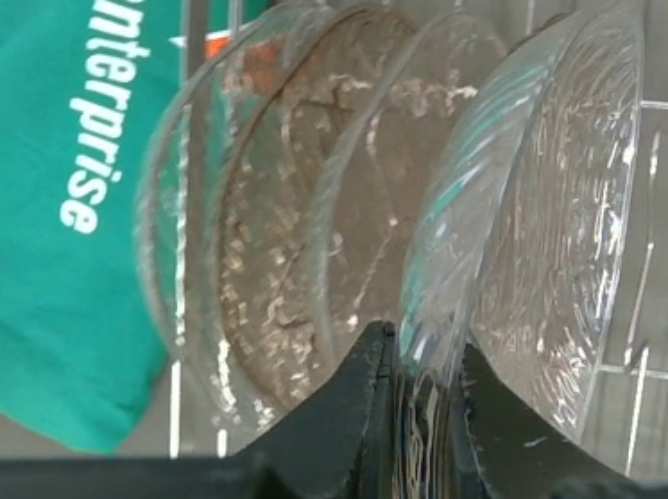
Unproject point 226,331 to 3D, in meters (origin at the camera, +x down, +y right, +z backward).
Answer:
(0.026, -0.033, -0.224)

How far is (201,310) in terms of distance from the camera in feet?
0.735

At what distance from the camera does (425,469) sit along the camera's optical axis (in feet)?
0.358

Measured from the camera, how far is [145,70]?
1.016 feet

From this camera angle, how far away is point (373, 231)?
0.241m

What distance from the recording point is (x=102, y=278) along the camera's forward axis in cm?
33.7

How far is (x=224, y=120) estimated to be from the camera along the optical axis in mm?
227

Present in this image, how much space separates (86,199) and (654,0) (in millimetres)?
266

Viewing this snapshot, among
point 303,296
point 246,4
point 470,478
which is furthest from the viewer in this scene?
point 246,4

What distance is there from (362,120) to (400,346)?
11.6 cm

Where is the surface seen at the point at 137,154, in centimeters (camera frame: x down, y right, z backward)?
(-4.2, -8.7, -32.4)

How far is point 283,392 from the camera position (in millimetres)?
239

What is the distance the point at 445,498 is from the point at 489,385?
18 millimetres

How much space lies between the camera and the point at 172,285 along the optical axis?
0.221 m

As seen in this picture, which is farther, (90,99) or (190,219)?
(90,99)

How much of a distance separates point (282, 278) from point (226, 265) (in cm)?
2.7

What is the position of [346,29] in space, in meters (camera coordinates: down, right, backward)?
(-0.075, 0.005, -0.238)

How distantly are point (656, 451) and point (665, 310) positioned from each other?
65 millimetres

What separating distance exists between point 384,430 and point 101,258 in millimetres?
264

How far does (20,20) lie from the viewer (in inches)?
12.19

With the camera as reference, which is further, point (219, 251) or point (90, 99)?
point (90, 99)

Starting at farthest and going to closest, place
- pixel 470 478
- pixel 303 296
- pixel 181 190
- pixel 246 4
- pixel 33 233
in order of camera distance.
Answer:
pixel 33 233 > pixel 246 4 > pixel 303 296 > pixel 181 190 > pixel 470 478

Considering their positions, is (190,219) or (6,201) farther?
(6,201)
